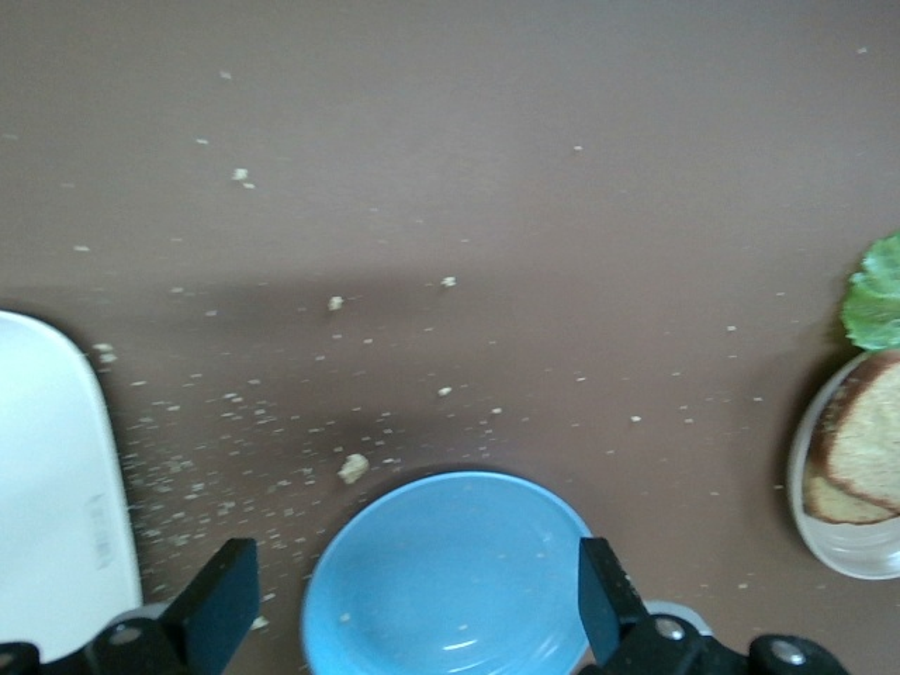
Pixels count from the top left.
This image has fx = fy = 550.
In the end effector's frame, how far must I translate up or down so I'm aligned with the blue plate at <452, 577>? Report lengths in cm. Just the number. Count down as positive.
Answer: 11
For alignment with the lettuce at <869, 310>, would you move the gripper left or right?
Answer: right
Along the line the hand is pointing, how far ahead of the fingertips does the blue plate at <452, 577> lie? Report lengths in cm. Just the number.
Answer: 19
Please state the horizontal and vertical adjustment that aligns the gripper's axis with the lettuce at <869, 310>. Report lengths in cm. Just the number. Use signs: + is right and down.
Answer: 31, -7
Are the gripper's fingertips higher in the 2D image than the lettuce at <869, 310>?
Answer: no
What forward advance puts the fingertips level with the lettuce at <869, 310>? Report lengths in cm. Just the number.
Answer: 23
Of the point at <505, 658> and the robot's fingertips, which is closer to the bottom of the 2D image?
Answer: the point at <505, 658>
